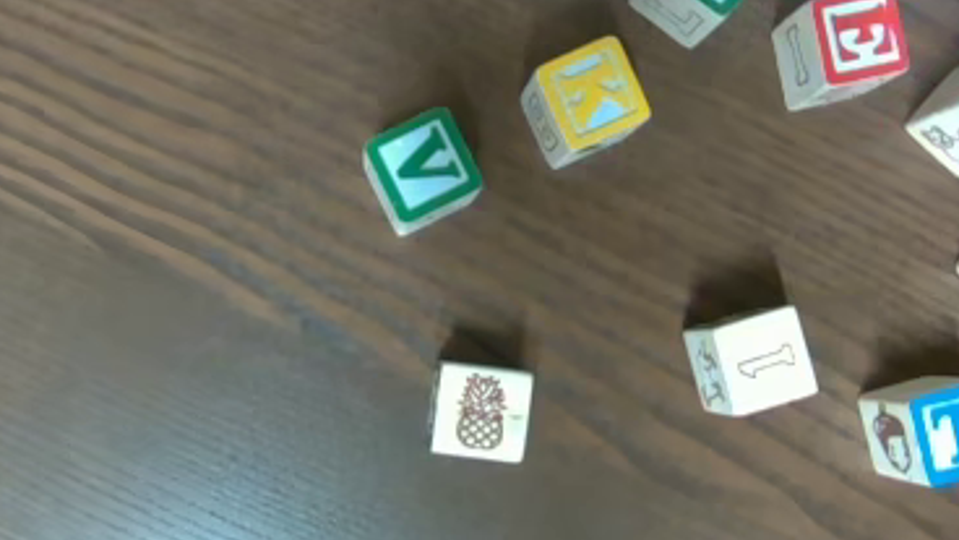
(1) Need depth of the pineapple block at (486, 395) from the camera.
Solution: It's about 27.6 cm away.
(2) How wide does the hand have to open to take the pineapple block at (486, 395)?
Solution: About 3.1 cm, judging by the image.
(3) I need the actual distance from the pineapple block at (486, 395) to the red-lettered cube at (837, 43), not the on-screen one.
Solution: About 16.6 cm.
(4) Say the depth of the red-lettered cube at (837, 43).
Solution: The camera is 27.9 cm from the red-lettered cube at (837, 43).
